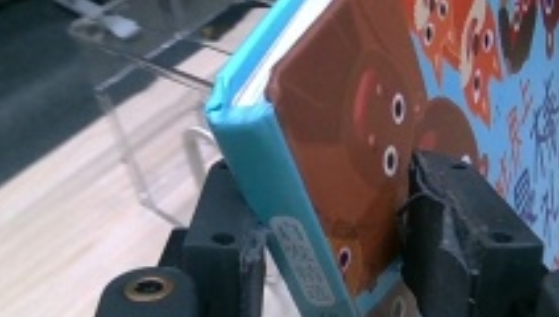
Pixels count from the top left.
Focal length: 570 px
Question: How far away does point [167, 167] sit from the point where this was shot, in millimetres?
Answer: Around 440 millimetres.

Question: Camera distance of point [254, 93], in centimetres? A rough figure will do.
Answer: Its depth is about 8 centimetres.

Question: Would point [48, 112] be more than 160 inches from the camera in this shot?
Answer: Nope

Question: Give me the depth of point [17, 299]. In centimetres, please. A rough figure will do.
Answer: 37 centimetres.

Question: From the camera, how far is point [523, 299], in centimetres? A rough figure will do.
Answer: Roughly 7 centimetres from the viewpoint.

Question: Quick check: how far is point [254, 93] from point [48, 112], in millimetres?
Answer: 1706 millimetres

